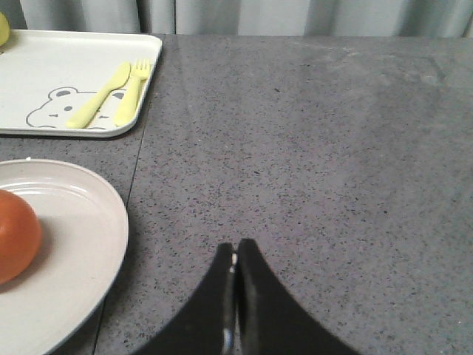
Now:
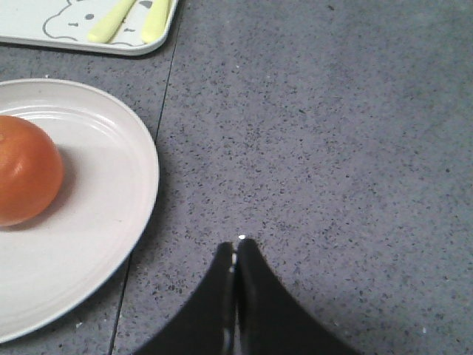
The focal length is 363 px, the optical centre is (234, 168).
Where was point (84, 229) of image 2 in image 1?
[59, 289]
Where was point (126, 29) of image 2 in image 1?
[100, 117]
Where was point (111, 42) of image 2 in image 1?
[87, 127]
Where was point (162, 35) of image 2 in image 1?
[132, 119]
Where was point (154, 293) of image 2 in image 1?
[125, 341]
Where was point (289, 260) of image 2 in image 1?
hidden
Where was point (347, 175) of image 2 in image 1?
[299, 222]
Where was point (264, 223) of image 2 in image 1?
hidden
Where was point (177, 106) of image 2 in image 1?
[146, 176]
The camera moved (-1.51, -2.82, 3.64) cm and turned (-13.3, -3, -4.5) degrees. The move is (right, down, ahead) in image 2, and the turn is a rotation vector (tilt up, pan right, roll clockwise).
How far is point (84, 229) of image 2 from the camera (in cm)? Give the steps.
In image 1: (59, 289)
Lens distortion: small
Corrected for the turn = (59, 289) rotated by (13.3, 3, 4.5) degrees = (84, 187)
Disparity in y = 187 - 229 = -42 px
Pixels from centre = 187 - 168 = 19 px
Depth = (focal length * move down - pixels from centre * move ahead) / disparity = (363 * (-2.82) - 19 * 3.64) / (-42) = (-1023.66 - 69.16) / (-42) = -1092.82 / (-42) = 26.0 cm
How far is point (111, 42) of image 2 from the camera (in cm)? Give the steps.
In image 1: (87, 127)
Lens distortion: small
Corrected for the turn = (87, 127) rotated by (13.3, 3, 4.5) degrees = (108, 28)
Disparity in y = 28 - 42 = -14 px
Pixels from centre = 28 - 168 = -140 px
Depth = (focal length * move down - pixels from centre * move ahead) / disparity = (363 * (-2.82) - (-140) * 3.64) / (-14) = (-1023.66 - (-509.6)) / (-14) = -514.06 / (-14) = 36.7 cm
